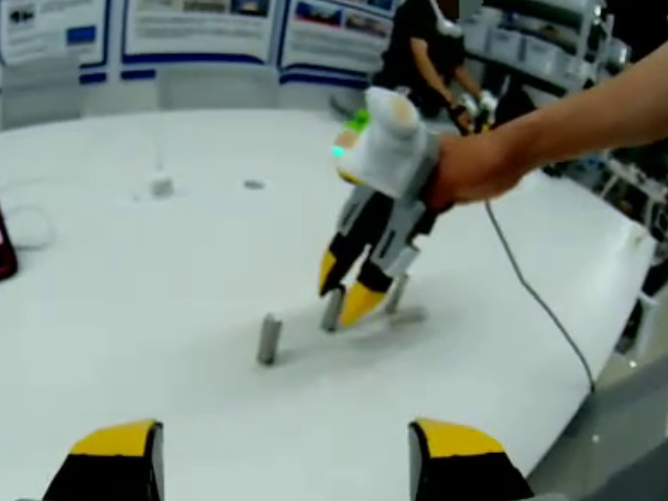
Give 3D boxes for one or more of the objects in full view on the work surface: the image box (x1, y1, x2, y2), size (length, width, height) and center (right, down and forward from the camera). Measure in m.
1. small metal cylinder: [257, 314, 281, 366]; [0.016, 0.009, 0.053]; [-0.057, 0.084, 0.308] m

